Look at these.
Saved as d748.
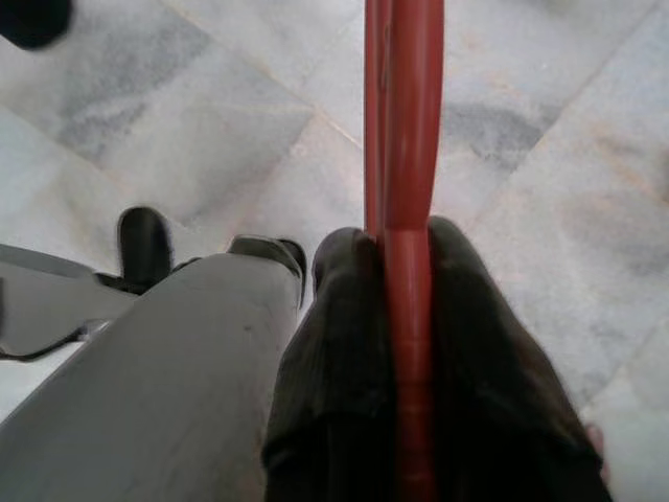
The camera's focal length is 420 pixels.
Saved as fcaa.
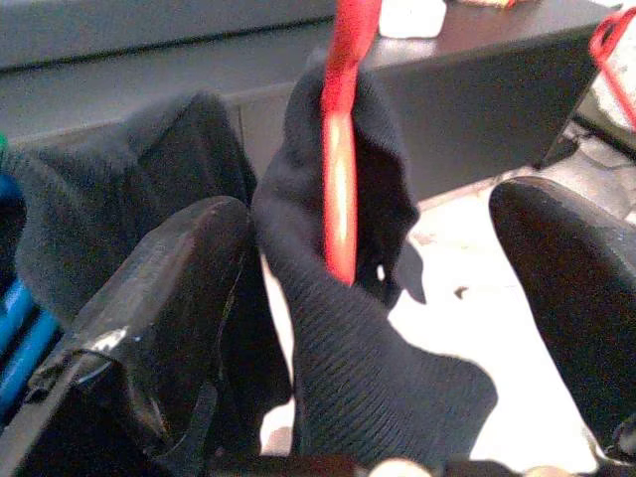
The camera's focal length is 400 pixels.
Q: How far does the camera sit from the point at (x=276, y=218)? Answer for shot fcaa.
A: 10.5 centimetres
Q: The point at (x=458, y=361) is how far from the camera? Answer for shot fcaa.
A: 9.4 centimetres
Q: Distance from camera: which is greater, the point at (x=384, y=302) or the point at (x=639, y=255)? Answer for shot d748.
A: the point at (x=639, y=255)
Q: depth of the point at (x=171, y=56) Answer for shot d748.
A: 58.6 centimetres
